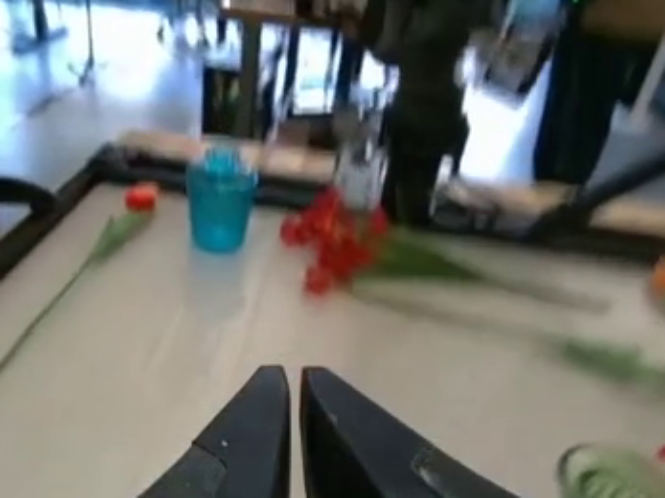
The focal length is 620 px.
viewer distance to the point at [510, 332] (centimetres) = 57
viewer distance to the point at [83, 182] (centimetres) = 69
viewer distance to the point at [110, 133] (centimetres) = 308
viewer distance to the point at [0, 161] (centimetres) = 263
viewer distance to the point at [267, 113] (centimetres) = 244
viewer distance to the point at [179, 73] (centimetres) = 405
